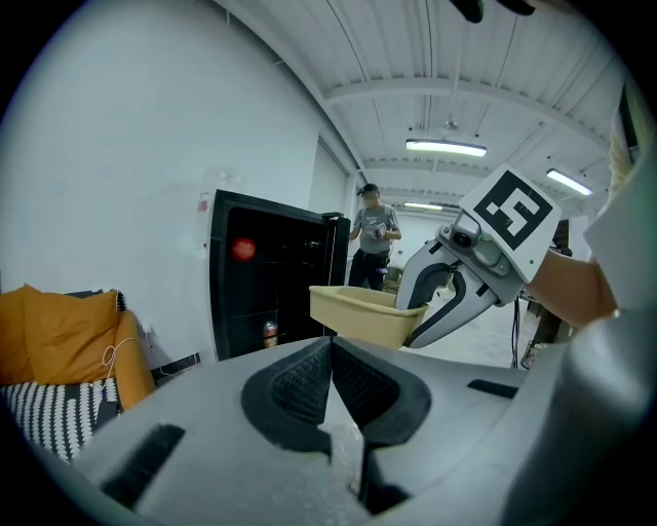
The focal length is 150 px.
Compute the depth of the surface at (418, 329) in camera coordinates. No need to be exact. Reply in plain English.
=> The surface at (418, 329) has a depth from the camera of 14 cm.
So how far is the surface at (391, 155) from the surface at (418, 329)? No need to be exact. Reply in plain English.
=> The surface at (418, 329) lies at a distance from the surface at (391, 155) of about 349 cm.
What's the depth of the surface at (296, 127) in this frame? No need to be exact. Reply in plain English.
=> In this image, the depth of the surface at (296, 127) is roughly 130 cm.
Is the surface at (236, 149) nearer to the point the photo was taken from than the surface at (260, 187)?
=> yes
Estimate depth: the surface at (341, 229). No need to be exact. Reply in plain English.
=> The camera sees the surface at (341, 229) at a depth of 50 cm.
